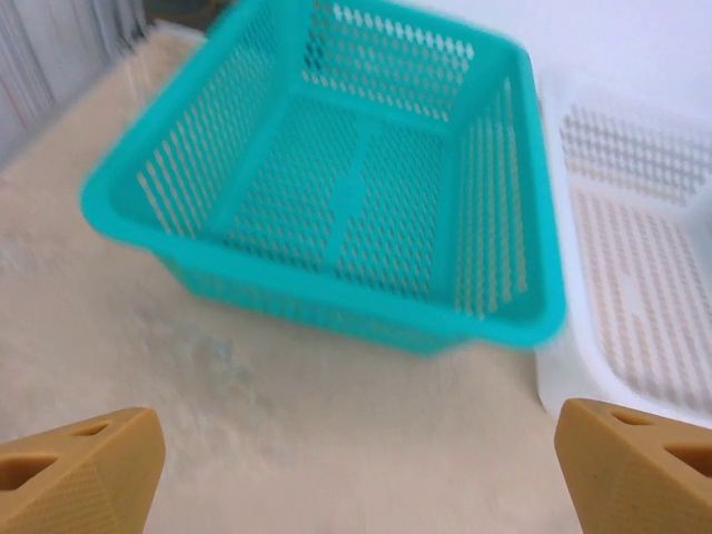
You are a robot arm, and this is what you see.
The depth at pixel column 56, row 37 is 442 millimetres.
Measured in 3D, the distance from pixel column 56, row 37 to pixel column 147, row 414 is 513 millimetres.
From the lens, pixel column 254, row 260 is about 211 millimetres away.
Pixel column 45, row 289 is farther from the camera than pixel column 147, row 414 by 204 millimetres.
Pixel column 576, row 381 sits 234 millimetres from the camera.
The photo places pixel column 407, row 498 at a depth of 261 millimetres.
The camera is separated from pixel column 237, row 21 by 348 millimetres.
